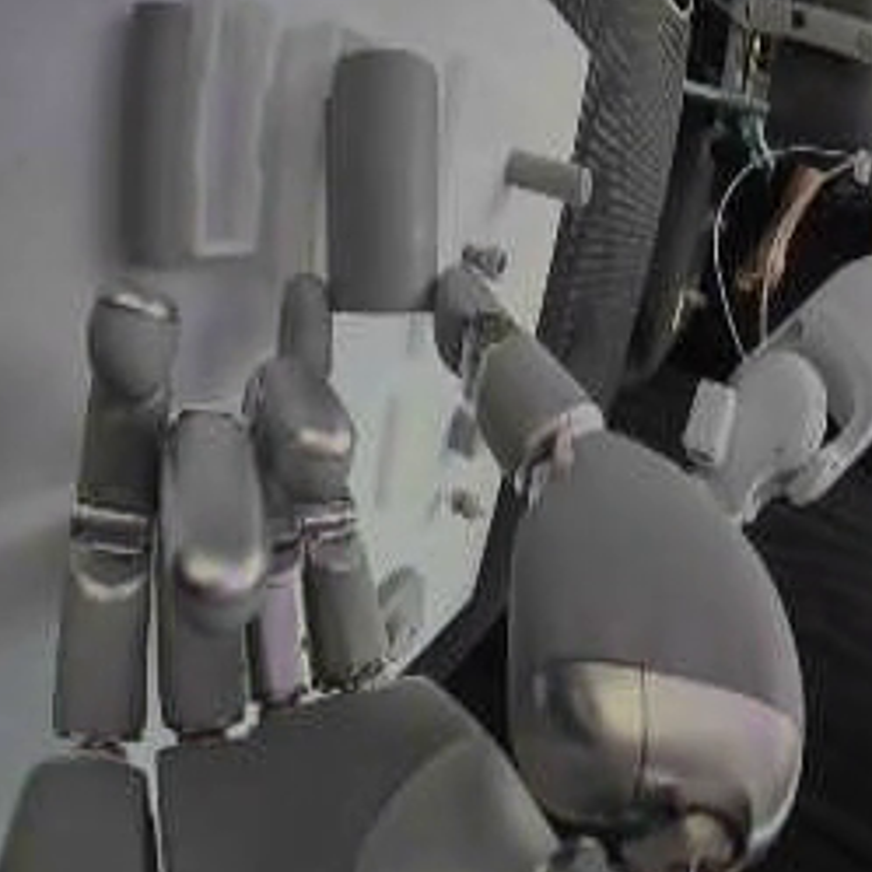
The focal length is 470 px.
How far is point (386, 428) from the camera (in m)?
0.23
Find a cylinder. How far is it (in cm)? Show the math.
Location: (379, 180)
Endpoints: (327, 180), (439, 180)
Size in pixels = 439 - 327 = 112 px
Actual size ~ 3.2 cm
Depth = focal length * actual size / size in pixels = 470 * 3.2 / 112 = 13.4 cm
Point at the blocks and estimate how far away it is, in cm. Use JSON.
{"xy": [208, 131], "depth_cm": 10.5}
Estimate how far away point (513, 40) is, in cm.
20.3
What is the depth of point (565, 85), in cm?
26.0
